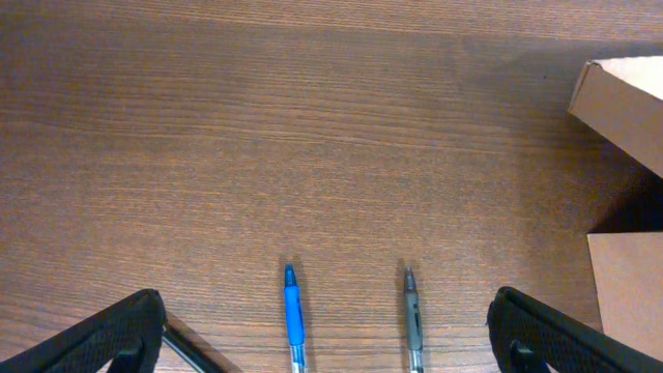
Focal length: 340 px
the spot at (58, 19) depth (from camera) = 30 cm
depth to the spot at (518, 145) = 27 cm
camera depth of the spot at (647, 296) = 22 cm
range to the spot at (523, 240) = 26 cm
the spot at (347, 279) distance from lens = 26 cm
